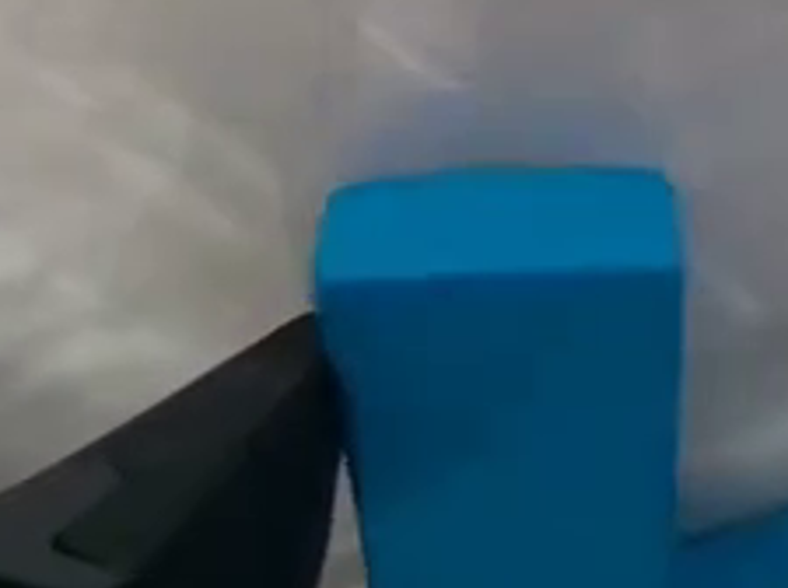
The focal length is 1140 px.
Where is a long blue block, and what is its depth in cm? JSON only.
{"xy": [502, 274], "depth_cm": 8.3}
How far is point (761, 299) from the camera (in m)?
0.10
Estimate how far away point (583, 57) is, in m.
0.09
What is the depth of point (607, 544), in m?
0.10
